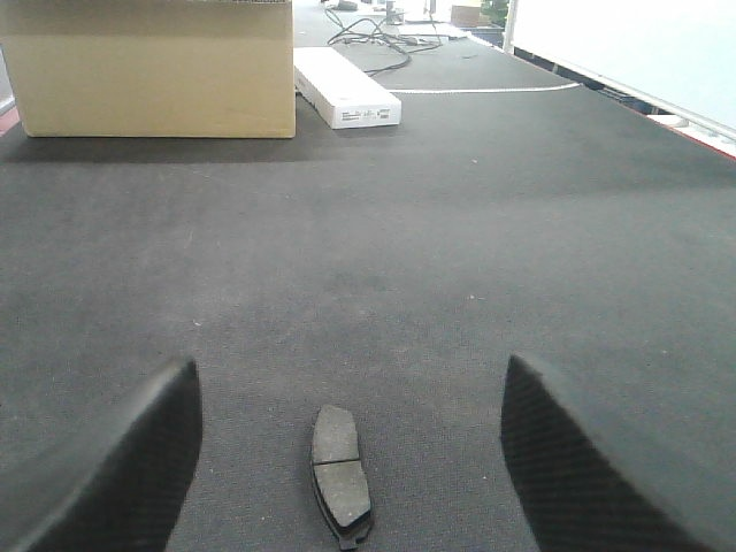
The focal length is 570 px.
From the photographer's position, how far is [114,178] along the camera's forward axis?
825 mm

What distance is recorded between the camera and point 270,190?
31.92 inches

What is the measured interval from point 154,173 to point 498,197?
508 millimetres

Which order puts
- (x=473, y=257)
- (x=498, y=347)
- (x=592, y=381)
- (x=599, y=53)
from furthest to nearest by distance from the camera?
(x=599, y=53) > (x=473, y=257) > (x=498, y=347) > (x=592, y=381)

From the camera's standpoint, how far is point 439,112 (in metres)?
1.197

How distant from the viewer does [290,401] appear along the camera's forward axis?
0.448 m

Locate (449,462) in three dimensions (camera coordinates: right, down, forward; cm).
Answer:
(6.7, 15.0, 40.3)

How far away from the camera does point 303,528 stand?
14.02 inches

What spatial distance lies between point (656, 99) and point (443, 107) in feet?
1.496

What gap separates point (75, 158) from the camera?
0.889 metres

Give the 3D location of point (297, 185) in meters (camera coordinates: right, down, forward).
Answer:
(-0.083, -0.095, 0.831)

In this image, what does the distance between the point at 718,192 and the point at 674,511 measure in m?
0.939

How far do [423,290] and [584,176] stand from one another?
447 millimetres

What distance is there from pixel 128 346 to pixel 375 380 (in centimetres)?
21.9

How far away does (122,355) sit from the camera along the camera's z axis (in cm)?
49.0

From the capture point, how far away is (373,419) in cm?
43.6

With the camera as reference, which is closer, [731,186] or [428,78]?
[731,186]

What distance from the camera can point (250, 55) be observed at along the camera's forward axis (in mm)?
932

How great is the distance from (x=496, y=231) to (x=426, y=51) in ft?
4.103

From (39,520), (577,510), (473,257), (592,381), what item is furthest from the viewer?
(473,257)

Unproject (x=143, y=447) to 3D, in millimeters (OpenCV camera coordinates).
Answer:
(-34, 32, 92)

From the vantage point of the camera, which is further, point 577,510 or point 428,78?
point 428,78
